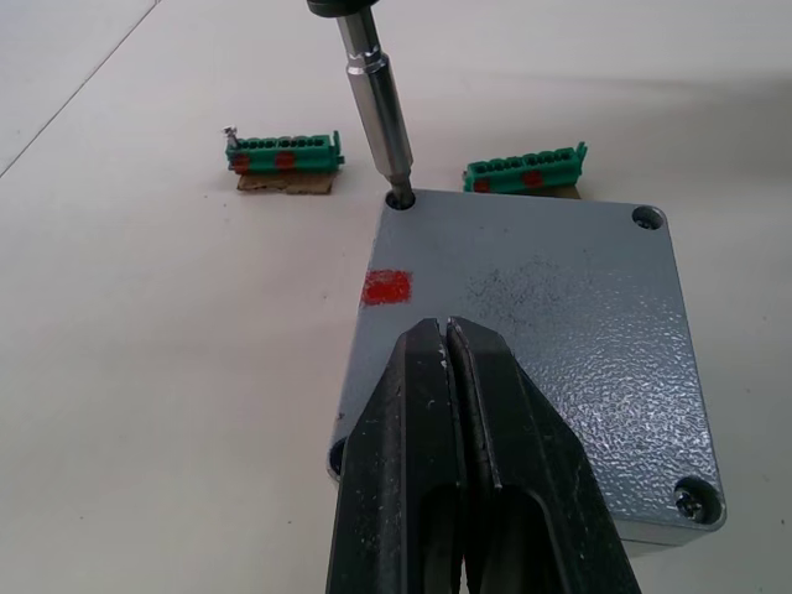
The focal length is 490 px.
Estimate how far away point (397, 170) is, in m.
0.104
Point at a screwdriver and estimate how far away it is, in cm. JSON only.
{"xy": [373, 83], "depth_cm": 9.0}
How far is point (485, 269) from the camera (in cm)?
11.2
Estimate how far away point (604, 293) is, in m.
0.108
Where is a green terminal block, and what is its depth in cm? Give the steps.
Position in the image: (548, 167)
Opposite edges: (464, 184), (581, 163)
Apparent size = sqrt((581 - 464)**2 + (184 - 163)**2) = 119 px
True size ~ 4.2 cm
Distance = focal length * true size / apparent size = 490 * 4.2 / 119 = 17.3 cm
